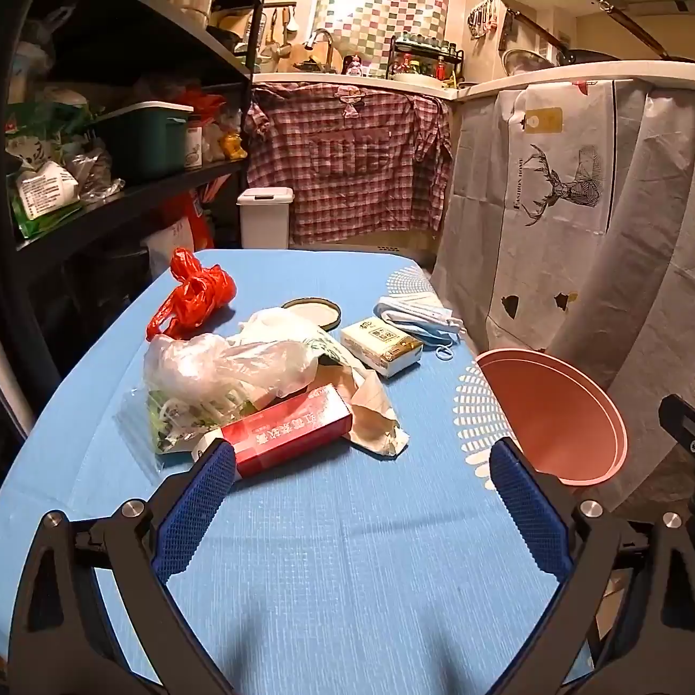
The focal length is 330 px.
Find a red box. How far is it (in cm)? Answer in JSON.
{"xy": [286, 434], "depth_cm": 21.7}
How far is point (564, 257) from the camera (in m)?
0.551
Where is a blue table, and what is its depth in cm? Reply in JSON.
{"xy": [342, 562], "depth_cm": 17.4}
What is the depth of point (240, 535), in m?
0.178
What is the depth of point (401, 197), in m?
1.230
